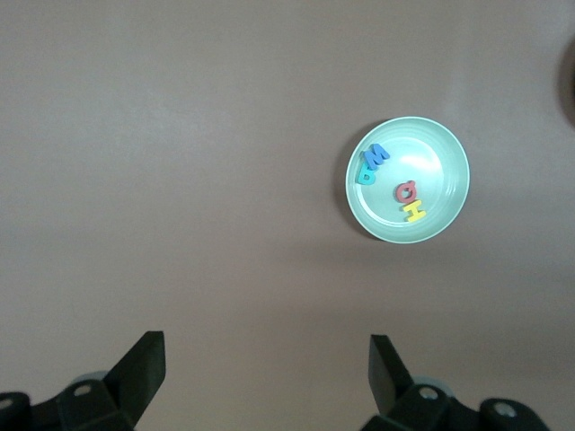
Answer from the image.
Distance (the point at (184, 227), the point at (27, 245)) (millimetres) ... 251
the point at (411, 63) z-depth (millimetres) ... 539
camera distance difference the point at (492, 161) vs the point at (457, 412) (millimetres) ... 472
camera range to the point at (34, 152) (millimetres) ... 527
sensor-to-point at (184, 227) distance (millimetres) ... 560
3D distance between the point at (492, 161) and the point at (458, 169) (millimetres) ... 71
